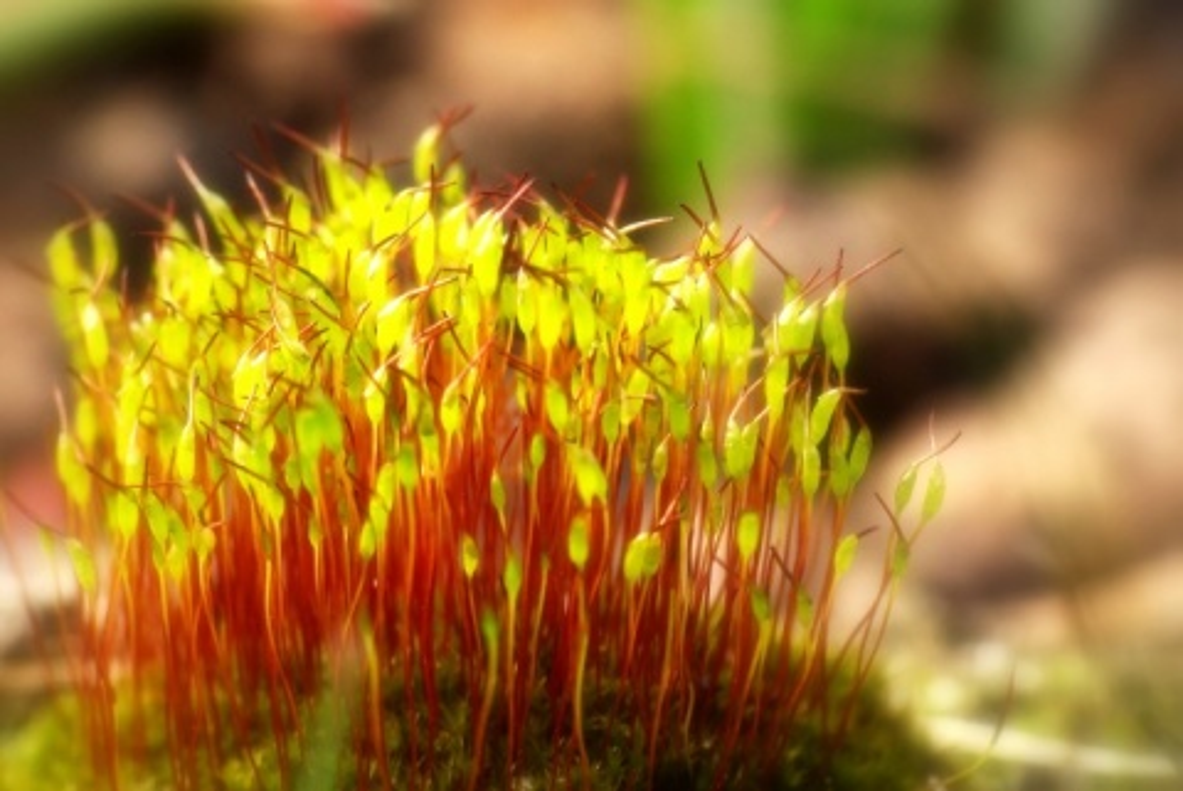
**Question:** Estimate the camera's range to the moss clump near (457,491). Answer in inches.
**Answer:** Looks like 5.0 inches.

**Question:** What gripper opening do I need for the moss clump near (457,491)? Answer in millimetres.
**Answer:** About 38 millimetres.

